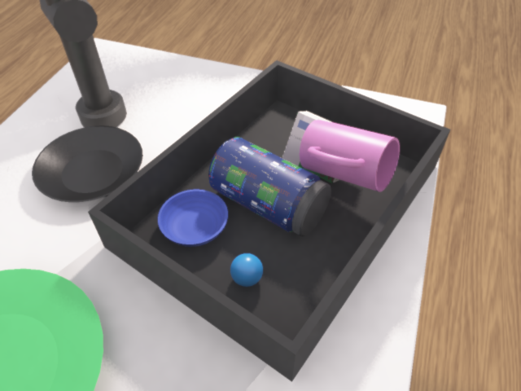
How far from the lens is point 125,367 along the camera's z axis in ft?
1.67

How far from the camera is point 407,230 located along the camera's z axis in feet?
2.06

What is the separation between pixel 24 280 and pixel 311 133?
0.40 m

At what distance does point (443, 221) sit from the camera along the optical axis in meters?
1.66

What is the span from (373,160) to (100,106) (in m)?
0.45

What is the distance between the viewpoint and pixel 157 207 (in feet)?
2.15

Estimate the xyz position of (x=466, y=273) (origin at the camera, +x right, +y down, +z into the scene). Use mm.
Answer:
(676, 256, 1515)

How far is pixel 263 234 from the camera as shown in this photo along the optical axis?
2.041 ft

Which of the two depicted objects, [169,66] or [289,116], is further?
[169,66]

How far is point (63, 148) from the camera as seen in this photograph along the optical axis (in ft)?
2.36

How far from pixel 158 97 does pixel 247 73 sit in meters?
0.17

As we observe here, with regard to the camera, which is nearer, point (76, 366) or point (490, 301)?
point (76, 366)

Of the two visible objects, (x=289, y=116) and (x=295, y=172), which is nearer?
(x=295, y=172)

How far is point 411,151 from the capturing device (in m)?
0.70

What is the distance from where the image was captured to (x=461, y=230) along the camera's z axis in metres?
1.63

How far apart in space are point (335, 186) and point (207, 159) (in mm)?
200

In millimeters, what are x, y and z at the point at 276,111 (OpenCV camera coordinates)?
(27, -145, 793)
